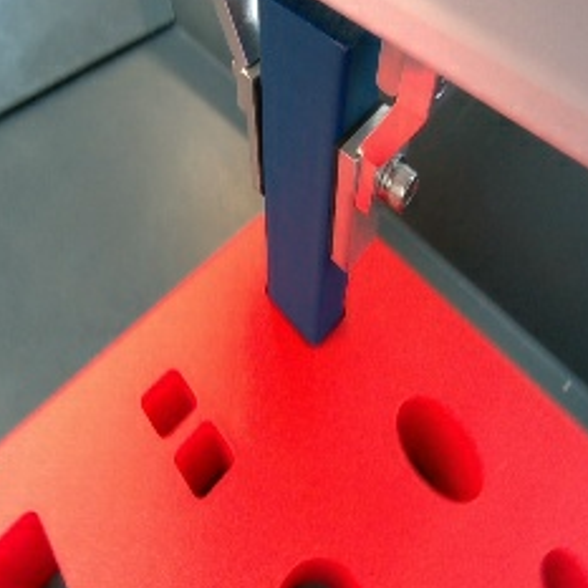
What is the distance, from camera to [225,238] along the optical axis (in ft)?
0.872

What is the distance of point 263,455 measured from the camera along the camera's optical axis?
154 mm

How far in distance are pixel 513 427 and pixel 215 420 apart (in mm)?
122

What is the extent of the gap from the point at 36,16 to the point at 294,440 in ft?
1.153

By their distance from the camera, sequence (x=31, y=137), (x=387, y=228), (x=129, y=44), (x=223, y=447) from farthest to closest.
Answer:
(x=129, y=44), (x=31, y=137), (x=387, y=228), (x=223, y=447)

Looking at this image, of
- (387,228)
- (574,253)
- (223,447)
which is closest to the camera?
(223,447)

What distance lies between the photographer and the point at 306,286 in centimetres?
15.9

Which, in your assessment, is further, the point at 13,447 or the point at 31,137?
the point at 31,137

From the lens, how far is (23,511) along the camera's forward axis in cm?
14.3

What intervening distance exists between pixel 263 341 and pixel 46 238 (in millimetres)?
182

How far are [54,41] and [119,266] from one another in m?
0.192

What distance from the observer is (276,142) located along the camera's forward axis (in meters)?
0.131

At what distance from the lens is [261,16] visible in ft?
0.359

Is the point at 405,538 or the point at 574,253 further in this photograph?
the point at 574,253

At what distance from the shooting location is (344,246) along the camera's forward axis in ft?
0.439

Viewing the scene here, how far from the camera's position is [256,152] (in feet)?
0.467

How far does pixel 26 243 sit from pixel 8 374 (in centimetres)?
7.5

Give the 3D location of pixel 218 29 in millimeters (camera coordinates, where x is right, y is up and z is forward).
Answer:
(-67, 175, 342)

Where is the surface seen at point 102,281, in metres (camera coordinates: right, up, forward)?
(-0.122, 0.006, 0.248)

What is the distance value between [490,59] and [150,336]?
15.4 centimetres

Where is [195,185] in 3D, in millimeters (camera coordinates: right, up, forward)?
(-72, 60, 287)

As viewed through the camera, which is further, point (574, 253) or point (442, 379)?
point (574, 253)

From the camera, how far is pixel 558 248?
0.699ft
